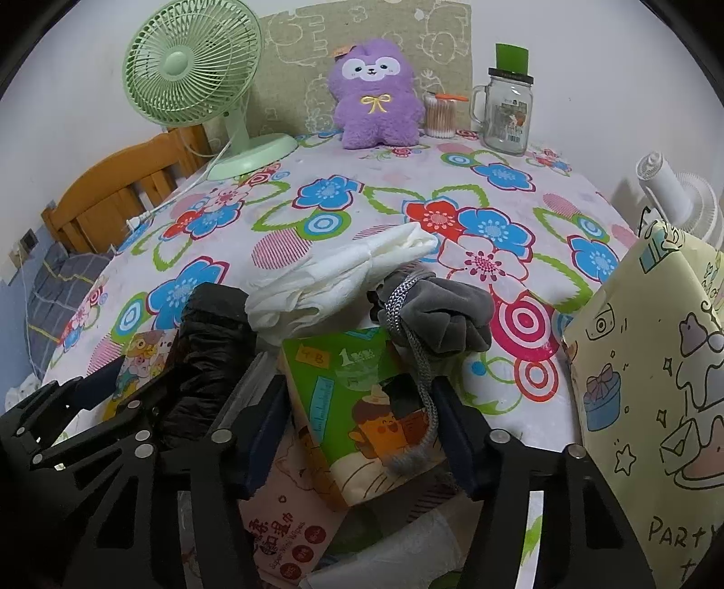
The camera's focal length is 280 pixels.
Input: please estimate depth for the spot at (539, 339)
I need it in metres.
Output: approx. 0.14 m
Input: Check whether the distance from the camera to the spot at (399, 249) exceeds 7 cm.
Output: yes
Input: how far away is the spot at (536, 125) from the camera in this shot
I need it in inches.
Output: approx. 15 in
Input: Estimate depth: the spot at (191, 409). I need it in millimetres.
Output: approx. 105 mm
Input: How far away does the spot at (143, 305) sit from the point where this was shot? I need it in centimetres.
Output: approx. 20 cm
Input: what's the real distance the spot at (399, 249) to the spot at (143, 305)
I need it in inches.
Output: approx. 9 in
